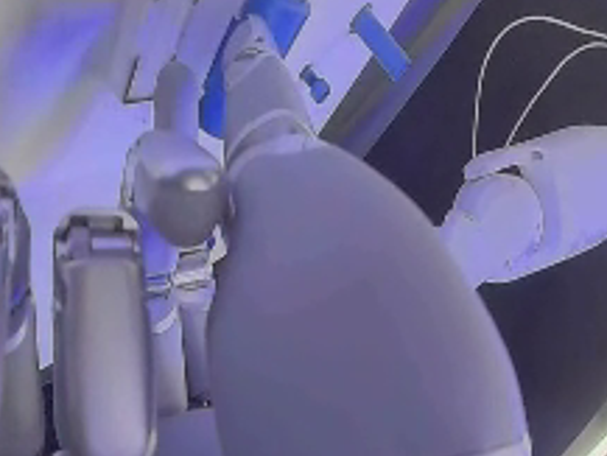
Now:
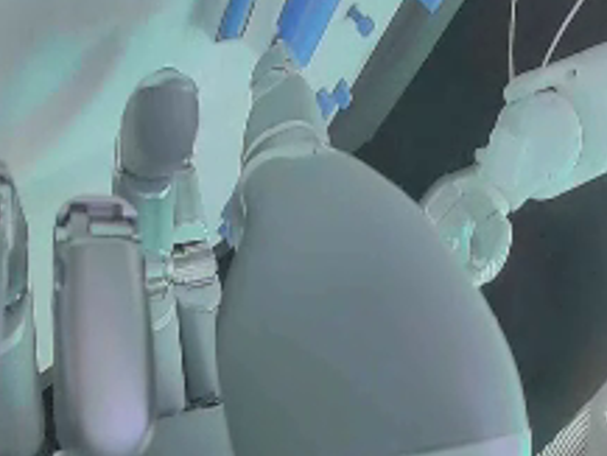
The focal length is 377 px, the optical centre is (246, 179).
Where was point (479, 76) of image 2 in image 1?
[439, 154]
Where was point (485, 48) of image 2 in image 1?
[447, 125]
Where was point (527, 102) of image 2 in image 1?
[488, 181]
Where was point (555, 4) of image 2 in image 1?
[525, 78]
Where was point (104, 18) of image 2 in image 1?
out of view
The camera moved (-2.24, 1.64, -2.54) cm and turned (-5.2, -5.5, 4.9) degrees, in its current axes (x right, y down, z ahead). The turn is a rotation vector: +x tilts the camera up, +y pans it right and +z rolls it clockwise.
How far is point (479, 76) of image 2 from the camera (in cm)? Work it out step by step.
In image 1: (439, 154)
Lens distortion: too large to triangulate
Depth by eye ≈ 65.8 cm
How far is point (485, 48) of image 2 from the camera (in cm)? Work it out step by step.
In image 1: (447, 125)
Lens distortion: too large to triangulate
Depth by eye ≈ 62.8 cm
